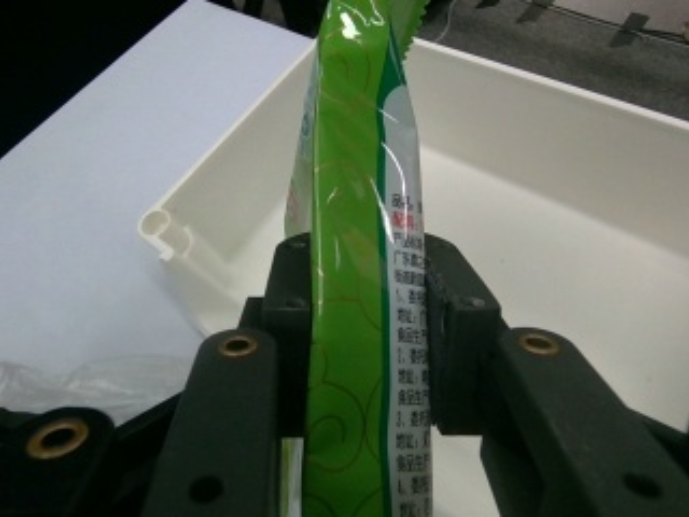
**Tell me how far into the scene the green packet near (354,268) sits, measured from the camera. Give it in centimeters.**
8.3 centimeters

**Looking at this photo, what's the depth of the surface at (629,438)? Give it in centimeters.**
5.4 centimeters

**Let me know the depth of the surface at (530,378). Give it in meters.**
0.065 meters

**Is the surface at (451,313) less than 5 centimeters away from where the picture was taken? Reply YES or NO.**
NO

